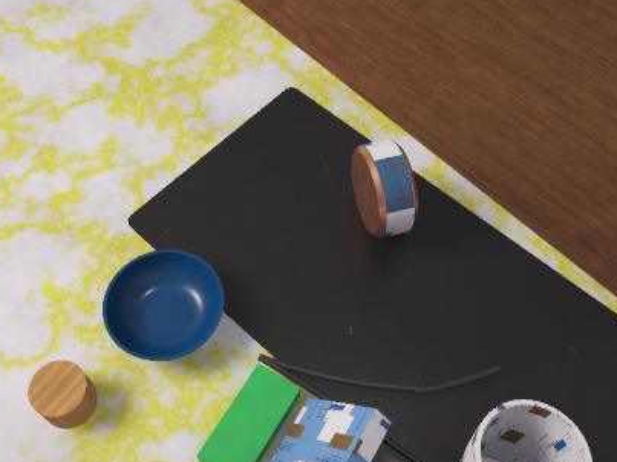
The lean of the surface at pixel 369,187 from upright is 2°.
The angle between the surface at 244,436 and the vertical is 90°.
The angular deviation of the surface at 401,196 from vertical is 45°.
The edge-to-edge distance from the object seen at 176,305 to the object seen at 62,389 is 3 centimetres.
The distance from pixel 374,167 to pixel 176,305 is 21 centimetres.
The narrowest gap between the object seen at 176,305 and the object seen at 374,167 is 14 centimetres.
